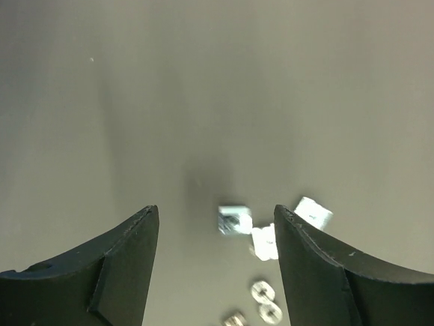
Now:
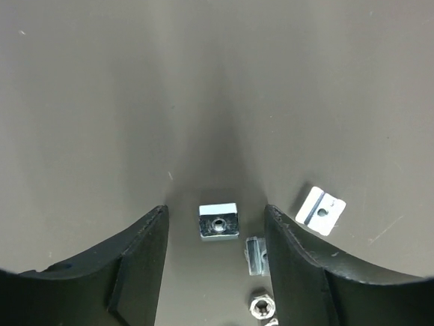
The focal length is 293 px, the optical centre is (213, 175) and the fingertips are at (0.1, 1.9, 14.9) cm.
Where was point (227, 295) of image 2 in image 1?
[230, 282]
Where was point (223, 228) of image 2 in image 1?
[237, 226]
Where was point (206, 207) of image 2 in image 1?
[224, 208]
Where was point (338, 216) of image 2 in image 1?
[324, 222]
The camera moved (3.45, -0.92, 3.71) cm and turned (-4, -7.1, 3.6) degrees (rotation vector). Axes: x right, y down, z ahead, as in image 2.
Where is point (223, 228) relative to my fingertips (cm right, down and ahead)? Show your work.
In image 1: (237, 226)
Lens distortion: small
Without the rotation = (237, 226) rotated by (4, 7.1, -3.6) degrees = (276, 203)
Disparity in x = 276 - 223 = 53 px
Pixels from centre = 276 - 213 = 63 px
Depth = (focal length × move right - pixels from centre × move ahead) / disparity = (293 × 3.45 - 63 × 3.71) / 53 = (1010.85 - 233.73) / 53 = 777.12 / 53 = 14.7 cm
Right of the camera = (x - centre x) × depth / focal length = (223 - 213) × 14.7 / 293 = 0.5 cm
Down from the camera = (y - centre y) × depth / focal length = (228 - 175) × 14.7 / 293 = 2.7 cm
Offset = (right, down, depth) - fingertips = (0.5, 2.7, 14.7) - (0.1, 1.9, 14.9) = (0.4, 0.8, -0.2) cm
Is that point where the fingertips would close? yes
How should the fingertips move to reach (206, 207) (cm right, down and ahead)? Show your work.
In image 1: (224, 208)
Lens distortion: small
Without the rotation = (224, 208) rotated by (4, 7.1, -3.6) degrees = (262, 186)
Disparity in x = 262 - 206 = 56 px
Pixels from centre = 262 - 213 = 49 px
Depth = (focal length × move right - pixels from centre × move ahead) / disparity = (293 × 3.45 - 49 × 3.71) / 56 = (1010.85 - 181.79) / 56 = 829.06 / 56 = 14.8 cm
Right of the camera = (x - centre x) × depth / focal length = (206 - 213) × 14.8 / 293 = -0.4 cm
Down from the camera = (y - centre y) × depth / focal length = (207 - 175) × 14.8 / 293 = 1.6 cm
Offset = (right, down, depth) - fingertips = (-0.4, 1.6, 14.8) - (0.1, 1.9, 14.9) = (-0.5, -0.3, -0.1) cm
Is that point where the fingertips would close? yes
